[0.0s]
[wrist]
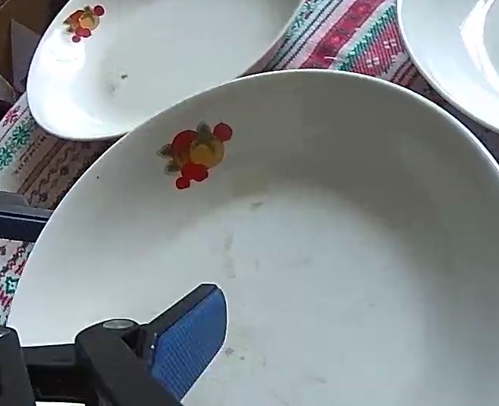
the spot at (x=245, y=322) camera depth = 6.7 inches
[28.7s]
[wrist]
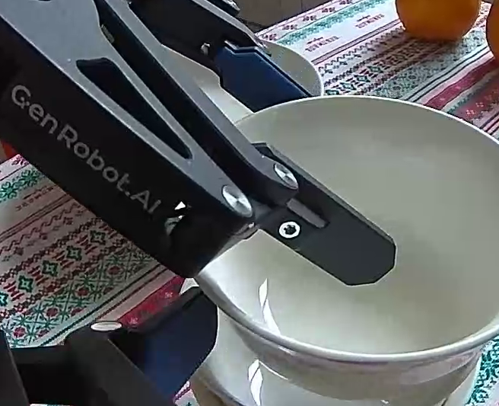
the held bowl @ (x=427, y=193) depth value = 6.9 inches
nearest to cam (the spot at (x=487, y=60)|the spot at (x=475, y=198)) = the spot at (x=475, y=198)
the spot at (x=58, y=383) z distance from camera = 3.7 inches
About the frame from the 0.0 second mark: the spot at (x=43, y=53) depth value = 12.8 inches
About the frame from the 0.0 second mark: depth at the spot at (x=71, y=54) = 13.3 inches
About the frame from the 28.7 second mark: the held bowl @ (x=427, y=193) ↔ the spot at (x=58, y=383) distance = 5.1 inches
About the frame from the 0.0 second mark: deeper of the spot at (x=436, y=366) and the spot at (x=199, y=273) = the spot at (x=199, y=273)
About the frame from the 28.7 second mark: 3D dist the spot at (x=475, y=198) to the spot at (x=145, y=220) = 4.3 inches
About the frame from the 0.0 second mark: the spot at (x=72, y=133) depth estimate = 10.9 inches
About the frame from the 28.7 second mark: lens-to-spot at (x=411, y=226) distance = 7.0 inches
